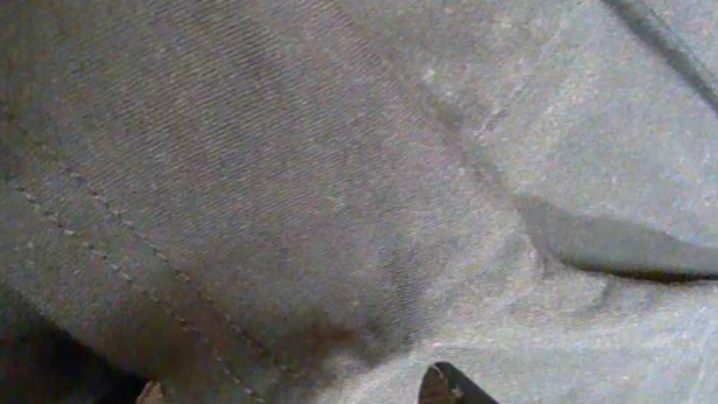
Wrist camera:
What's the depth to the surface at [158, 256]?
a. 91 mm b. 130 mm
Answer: a
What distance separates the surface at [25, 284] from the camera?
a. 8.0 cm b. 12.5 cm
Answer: a
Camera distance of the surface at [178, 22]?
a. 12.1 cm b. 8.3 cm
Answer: b
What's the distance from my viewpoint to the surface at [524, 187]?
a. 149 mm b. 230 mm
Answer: a
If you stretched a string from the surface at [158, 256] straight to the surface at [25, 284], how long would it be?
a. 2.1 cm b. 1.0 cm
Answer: a
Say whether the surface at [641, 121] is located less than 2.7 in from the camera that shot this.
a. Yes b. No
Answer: b
